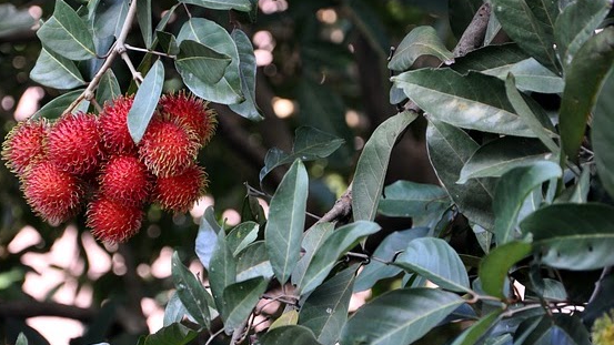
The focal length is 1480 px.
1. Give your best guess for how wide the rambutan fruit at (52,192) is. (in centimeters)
4.1 cm.
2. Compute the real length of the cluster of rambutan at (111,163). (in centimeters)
16.0 cm.
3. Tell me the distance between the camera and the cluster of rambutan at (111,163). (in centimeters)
116.4 cm.
